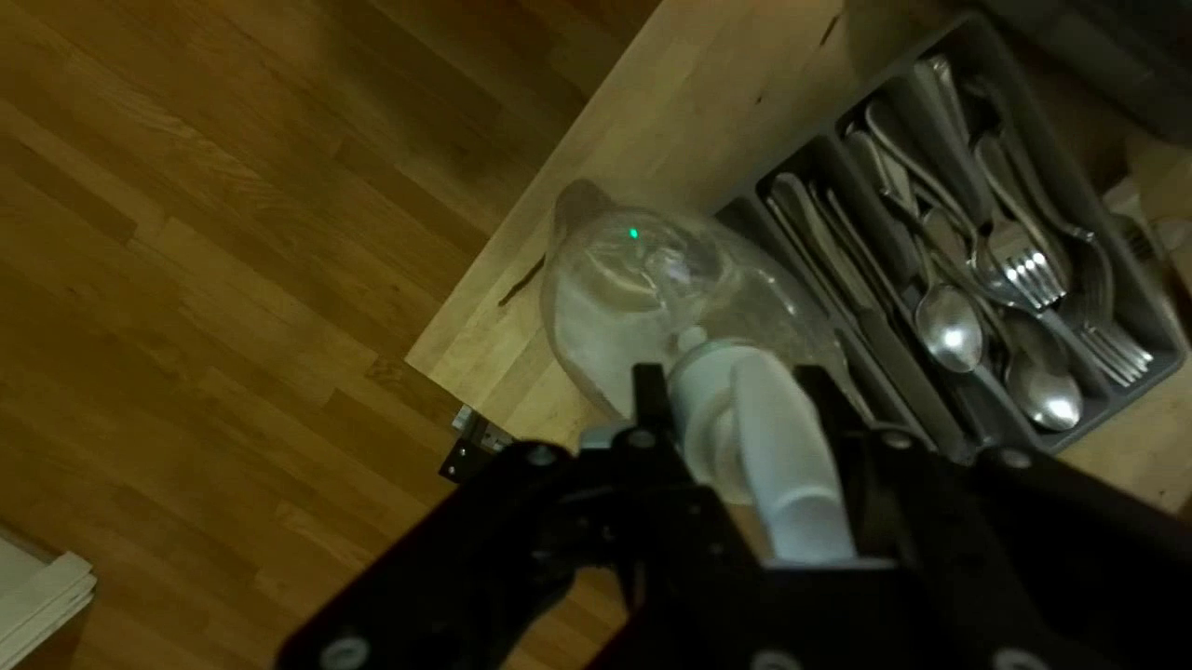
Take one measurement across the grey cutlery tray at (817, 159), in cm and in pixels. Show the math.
Physical size ≈ 30.1 cm
Edges: (845, 108), (1081, 435)
Size in the image = √((1081 − 845)² + (435 − 108)²) = 403 px
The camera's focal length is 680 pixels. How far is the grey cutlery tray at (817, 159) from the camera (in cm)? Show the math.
Depth = focal length × physical size / size in the image = 680 × 30.1 / 403 = 50.8 cm
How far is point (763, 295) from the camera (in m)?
0.191
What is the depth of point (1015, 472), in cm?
11.6
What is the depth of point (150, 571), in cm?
157.3
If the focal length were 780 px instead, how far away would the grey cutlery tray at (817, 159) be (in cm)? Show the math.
Depth = focal length × physical size / size in the image = 780 × 30.1 / 403 = 58.3 cm
